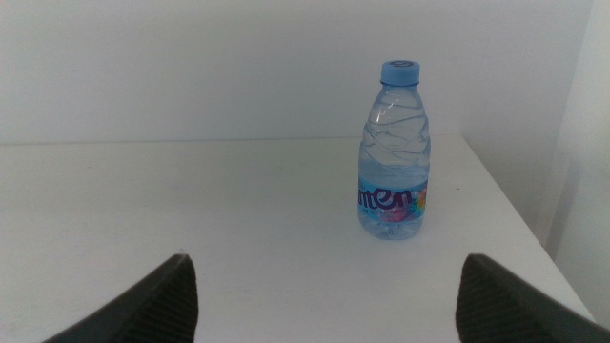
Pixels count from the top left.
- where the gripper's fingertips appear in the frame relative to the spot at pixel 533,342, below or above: Above
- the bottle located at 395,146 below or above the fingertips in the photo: Above
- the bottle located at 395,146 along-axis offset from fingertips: 25 cm
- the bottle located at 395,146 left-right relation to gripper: Right
